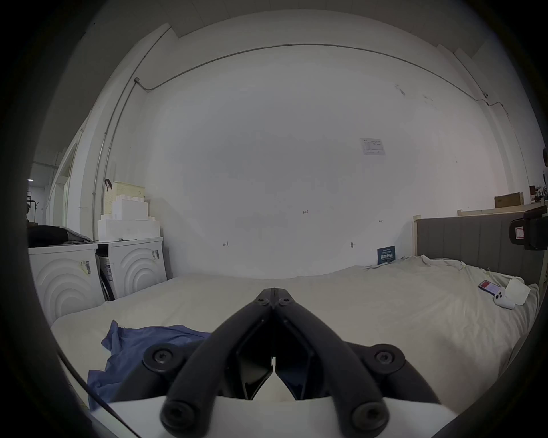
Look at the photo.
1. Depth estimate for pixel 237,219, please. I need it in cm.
About 123.6 cm.
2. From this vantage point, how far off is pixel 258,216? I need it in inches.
About 47.9 in.
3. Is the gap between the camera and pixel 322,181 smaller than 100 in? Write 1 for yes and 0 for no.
1
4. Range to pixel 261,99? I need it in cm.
About 124.9 cm.
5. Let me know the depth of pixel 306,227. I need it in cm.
About 116.8 cm.
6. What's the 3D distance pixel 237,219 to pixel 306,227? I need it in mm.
About 533 mm.
